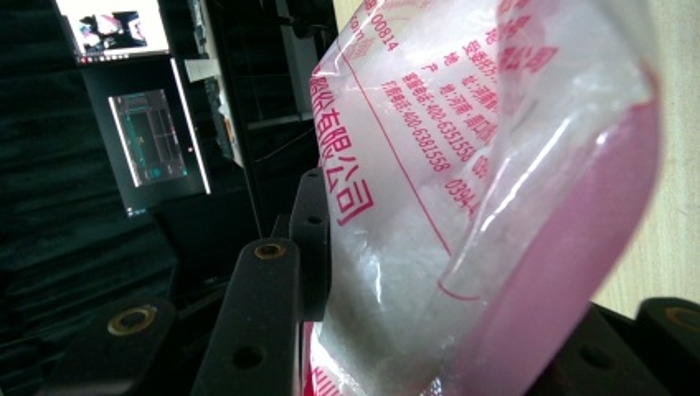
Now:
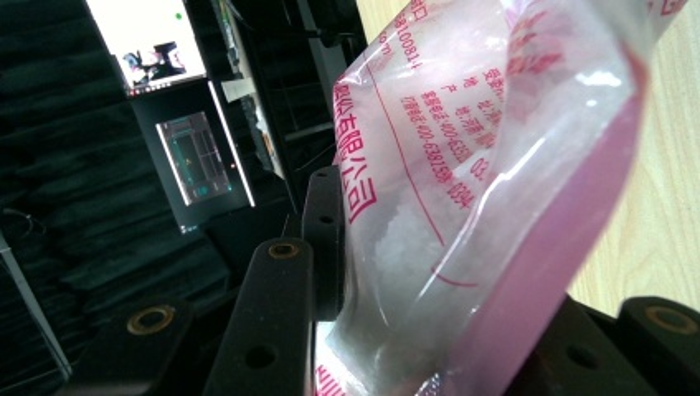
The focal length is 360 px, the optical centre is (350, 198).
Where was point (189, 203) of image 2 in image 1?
[138, 185]
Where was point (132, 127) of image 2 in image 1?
[81, 98]
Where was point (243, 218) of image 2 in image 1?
[197, 205]
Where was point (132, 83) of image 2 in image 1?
[85, 49]
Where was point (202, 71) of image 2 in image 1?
[164, 47]
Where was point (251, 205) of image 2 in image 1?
[207, 192]
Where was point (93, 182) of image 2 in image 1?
[30, 153]
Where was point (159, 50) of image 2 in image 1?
[118, 17]
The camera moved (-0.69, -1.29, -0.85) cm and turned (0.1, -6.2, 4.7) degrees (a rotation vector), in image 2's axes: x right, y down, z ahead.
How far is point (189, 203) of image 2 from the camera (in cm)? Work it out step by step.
Same point in image 1: (138, 185)
Lens distortion: small
Without the rotation = (138, 185) rotated by (-0.1, 6.2, -4.7) degrees = (187, 201)
Parallax in x = 187 - 189 = -2 px, too small to triangulate
Depth by eye ~ 182.5 cm
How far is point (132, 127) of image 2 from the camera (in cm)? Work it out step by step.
Same point in image 1: (81, 98)
Lens distortion: small
Without the rotation = (81, 98) rotated by (-0.1, 6.2, -4.7) degrees = (131, 125)
Parallax in y = 125 - 127 = -2 px, too small to triangulate
Depth by eye ~ 207.4 cm
